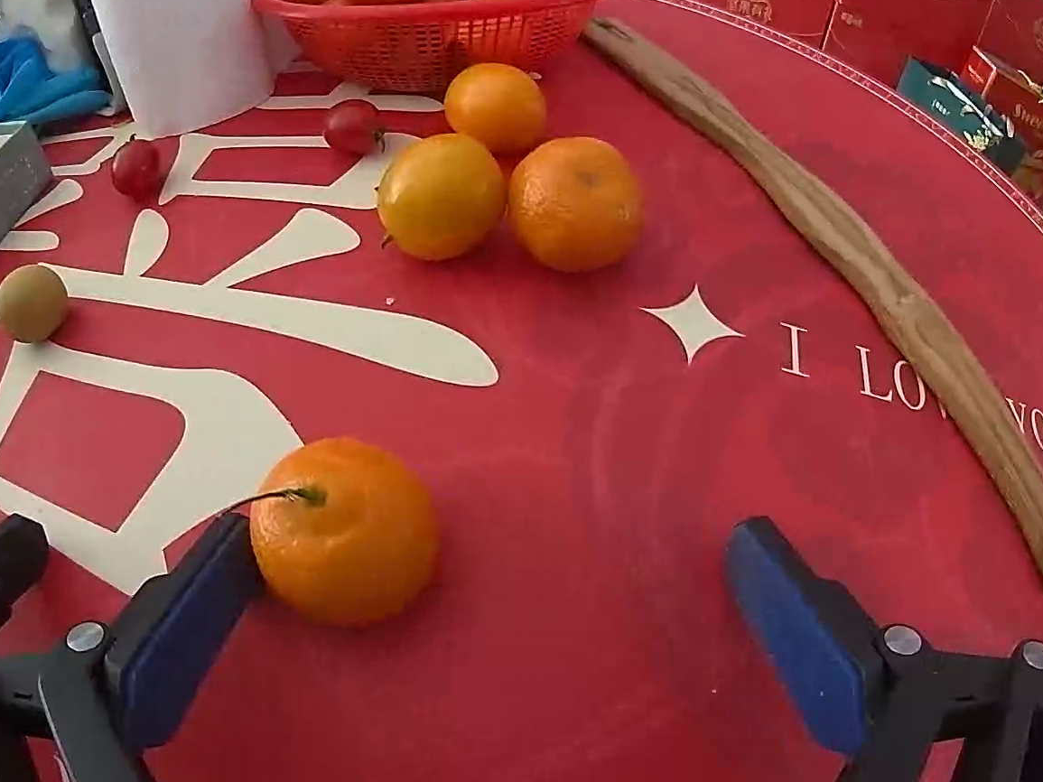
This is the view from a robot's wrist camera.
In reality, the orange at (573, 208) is 3.5 cm wide.
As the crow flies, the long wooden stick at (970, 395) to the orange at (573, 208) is 13.7 cm.
